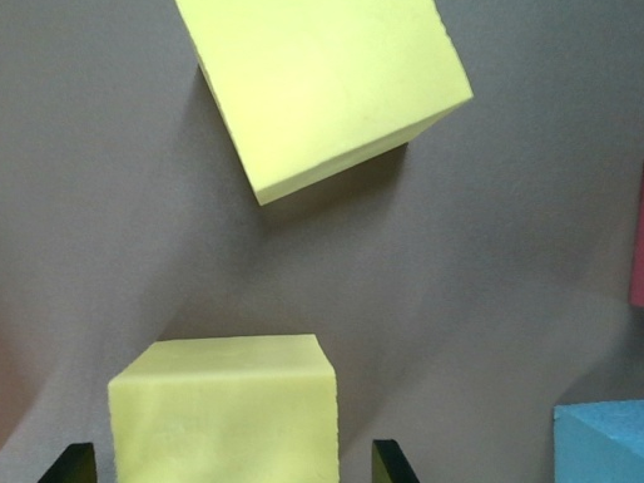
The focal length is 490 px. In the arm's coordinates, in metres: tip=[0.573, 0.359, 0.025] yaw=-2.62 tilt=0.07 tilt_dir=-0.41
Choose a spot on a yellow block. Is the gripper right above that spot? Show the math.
Yellow block: pixel (226, 423)
Where the gripper would land: (233, 450)
Gap right in the picture ≈ 0.001 m
Gap up in the picture ≈ 0.022 m
Picture right, in the arm's axes = (cos(yaw), sin(yaw)) = (cos(-2.62), sin(-2.62)) = (-0.867, -0.498)
Picture up, in the arm's axes = (-sin(yaw), cos(yaw)) = (0.498, -0.867)
Move = gap right × picture right + gap up × picture up = 0.001 × (-0.867, -0.498) + 0.022 × (0.498, -0.867) = (0.010, -0.020) m
Goal = tip + move = (0.573, 0.359) + (0.010, -0.020) = (0.583, 0.339) m
Distance to move = √(0.010² + (-0.020)²) = 0.022 m
Lined up (within 0.02 m)? 0.022 ≥ 0.02, so no
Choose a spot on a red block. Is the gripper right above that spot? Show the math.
Red block: pixel (640, 290)
Where the gripper would land: (233, 450)
Gap right in the picture ≈ 0.152 m
Gap up in the picture ≈ 0.052 m
Picture right, in the arm's axes = (cos(yaw), sin(yaw)) = (cos(-2.62), sin(-2.62)) = (-0.867, -0.498)
Picture up, in the arm's axes = (-sin(yaw), cos(yaw)) = (0.498, -0.867)
Move = gap right × picture right + gap up × picture up = 0.152 × (-0.867, -0.498) + 0.052 × (0.498, -0.867) = (-0.106, -0.121) m
Goal = tip + move = (0.573, 0.359) + (-0.106, -0.121) = (0.467, 0.238) m
Distance to move = √((-0.106)² + (-0.121)²) = 0.161 m
Lined up (within 0.02 m)? 0.161 ≥ 0.02, so no
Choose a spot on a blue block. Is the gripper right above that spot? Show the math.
Blue block: pixel (609, 442)
Where the gripper would land: (233, 450)
Gap right in the picture ≈ 0.126 m
Gap up in the picture ≈ 0.003 m
Picture right, in the arm's axes = (cos(yaw), sin(yaw)) = (cos(-2.62), sin(-2.62)) = (-0.867, -0.498)
Picture up, in the arm's axes = (-sin(yaw), cos(yaw)) = (0.498, -0.867)
Move = gap right × picture right + gap up × picture up = 0.126 × (-0.867, -0.498) + 0.003 × (0.498, -0.867) = (-0.108, -0.065) m
Goal = tip + move = (0.573, 0.359) + (-0.108, -0.065) = (0.465, 0.294) m
Distance to move = √((-0.108)² + (-0.065)²) = 0.126 m
Lined up (within 0.02 m)? 0.126 ≥ 0.02, so no
